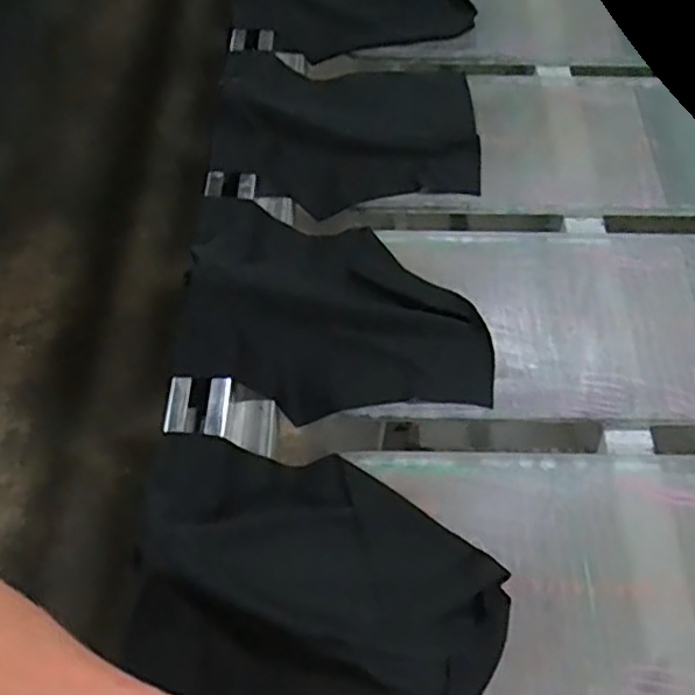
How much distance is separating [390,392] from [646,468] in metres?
0.204

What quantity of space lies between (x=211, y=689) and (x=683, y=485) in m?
0.365

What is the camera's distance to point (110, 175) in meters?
1.572

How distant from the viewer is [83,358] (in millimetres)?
1367

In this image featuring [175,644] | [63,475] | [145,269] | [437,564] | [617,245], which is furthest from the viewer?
[145,269]

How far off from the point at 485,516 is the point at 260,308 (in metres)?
0.239

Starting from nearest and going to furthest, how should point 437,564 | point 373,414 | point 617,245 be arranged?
point 437,564 → point 373,414 → point 617,245

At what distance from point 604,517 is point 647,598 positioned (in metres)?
0.060

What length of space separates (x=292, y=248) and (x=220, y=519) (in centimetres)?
24.3

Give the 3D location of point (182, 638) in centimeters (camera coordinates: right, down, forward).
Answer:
(-10.4, 18.3, 43.8)

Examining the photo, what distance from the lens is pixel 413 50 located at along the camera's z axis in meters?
0.740

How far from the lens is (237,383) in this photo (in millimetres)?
545

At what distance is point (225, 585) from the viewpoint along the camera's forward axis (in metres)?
0.458

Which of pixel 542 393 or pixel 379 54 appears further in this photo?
pixel 379 54

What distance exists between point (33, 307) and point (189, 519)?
42.19 inches

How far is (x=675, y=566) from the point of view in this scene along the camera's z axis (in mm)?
489

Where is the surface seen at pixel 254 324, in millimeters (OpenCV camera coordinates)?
(-75, -18, 561)

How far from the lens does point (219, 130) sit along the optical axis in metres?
0.664

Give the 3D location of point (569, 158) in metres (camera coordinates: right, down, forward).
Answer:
(0.216, -0.184, 0.675)

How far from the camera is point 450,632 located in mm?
457

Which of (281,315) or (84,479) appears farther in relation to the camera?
(84,479)

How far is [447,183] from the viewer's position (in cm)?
65.3

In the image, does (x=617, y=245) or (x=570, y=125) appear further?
(x=570, y=125)
